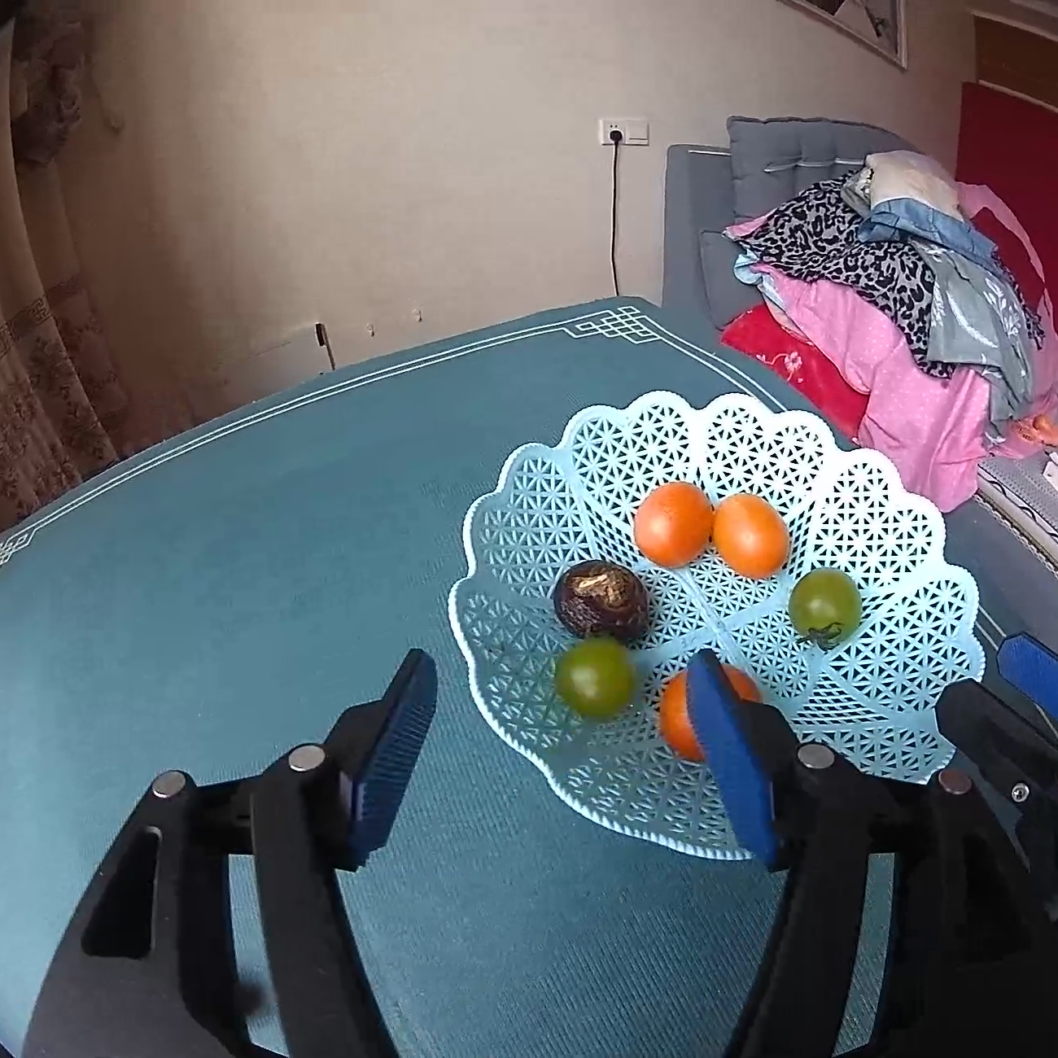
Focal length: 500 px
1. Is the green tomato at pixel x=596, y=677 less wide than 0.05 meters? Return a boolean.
true
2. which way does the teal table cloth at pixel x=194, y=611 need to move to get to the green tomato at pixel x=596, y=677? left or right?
right
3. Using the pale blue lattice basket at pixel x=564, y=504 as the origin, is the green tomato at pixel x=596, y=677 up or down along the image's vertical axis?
down
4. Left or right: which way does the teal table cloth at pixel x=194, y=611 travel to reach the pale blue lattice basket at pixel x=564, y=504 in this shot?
right
